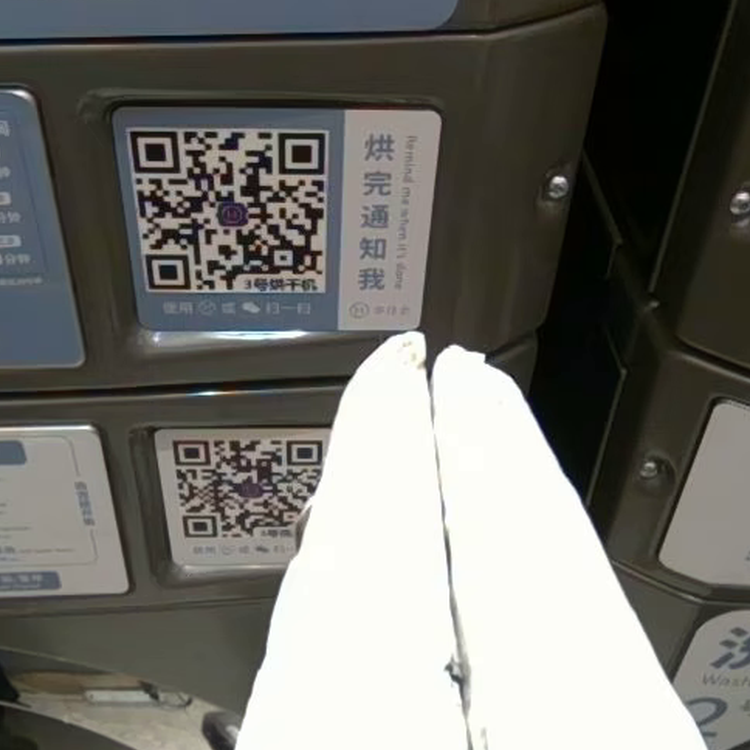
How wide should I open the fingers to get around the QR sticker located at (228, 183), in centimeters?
6.2 centimeters

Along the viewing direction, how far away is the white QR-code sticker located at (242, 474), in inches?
16.5 inches

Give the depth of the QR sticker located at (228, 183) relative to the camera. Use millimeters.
321 millimeters

